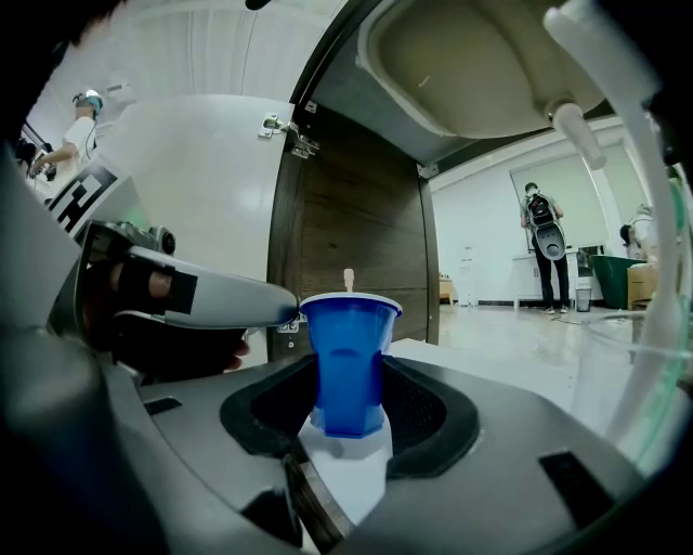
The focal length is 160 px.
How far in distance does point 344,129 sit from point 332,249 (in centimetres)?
29.7

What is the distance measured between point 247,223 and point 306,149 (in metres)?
0.182

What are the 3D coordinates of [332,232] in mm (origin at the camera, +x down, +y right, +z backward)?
(-76, -23, -270)

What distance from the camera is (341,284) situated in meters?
0.273

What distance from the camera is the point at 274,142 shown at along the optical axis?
7.76 inches

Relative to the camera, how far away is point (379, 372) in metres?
0.090

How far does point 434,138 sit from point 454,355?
0.545 m

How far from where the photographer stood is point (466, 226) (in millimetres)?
2842

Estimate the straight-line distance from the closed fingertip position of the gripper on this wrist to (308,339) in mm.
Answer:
141

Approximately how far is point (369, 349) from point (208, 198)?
0.242 meters

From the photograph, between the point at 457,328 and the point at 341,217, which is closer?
the point at 341,217

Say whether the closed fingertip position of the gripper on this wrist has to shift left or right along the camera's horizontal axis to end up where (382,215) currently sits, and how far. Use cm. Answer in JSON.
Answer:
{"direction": "right", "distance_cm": 8.6}

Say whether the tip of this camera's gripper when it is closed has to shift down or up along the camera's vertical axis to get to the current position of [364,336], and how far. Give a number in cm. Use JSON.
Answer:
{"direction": "up", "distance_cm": 2.0}

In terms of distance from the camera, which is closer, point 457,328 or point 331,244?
point 331,244

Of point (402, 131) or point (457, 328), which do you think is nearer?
point (402, 131)

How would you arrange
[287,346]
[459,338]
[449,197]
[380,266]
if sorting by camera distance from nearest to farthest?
[287,346] → [380,266] → [459,338] → [449,197]

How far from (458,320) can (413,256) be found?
1.595 m

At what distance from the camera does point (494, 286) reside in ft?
7.796

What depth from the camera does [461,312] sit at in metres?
1.959

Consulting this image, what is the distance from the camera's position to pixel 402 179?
1.291 feet

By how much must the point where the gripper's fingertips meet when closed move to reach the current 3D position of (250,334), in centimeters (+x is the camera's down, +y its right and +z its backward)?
(1.4, -10.6, -6.6)

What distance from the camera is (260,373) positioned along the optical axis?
0.066m

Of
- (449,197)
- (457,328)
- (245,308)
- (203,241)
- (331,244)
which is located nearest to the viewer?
(245,308)

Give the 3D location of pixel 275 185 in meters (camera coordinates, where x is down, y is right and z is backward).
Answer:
(-0.125, -0.097, -0.197)

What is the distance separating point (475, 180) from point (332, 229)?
407.2 centimetres

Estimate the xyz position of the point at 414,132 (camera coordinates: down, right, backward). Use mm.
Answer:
(-398, 186, -345)

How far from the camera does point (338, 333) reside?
9.0cm
